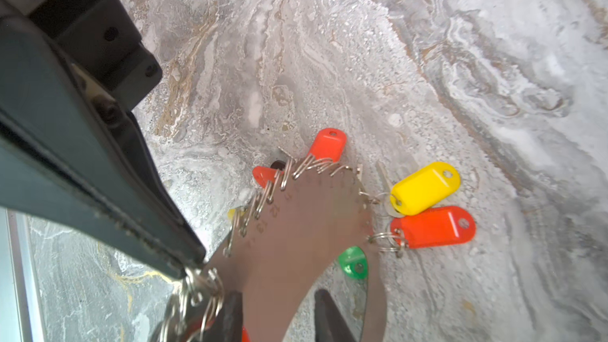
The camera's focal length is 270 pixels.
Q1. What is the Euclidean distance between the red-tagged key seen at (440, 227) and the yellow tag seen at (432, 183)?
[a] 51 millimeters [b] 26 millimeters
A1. b

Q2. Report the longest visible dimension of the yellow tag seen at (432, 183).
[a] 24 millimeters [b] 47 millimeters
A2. b

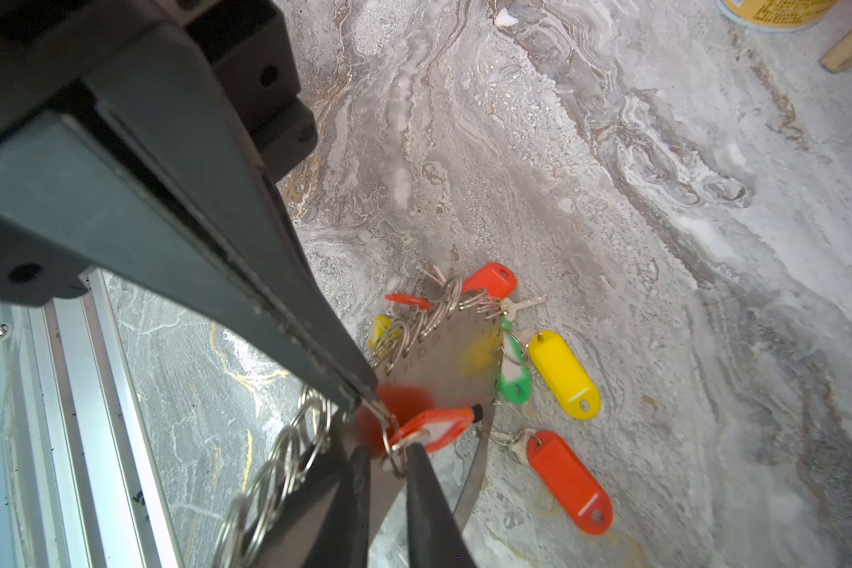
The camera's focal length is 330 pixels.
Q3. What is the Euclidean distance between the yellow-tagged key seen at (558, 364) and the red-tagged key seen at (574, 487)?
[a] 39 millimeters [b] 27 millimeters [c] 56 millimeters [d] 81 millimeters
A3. c

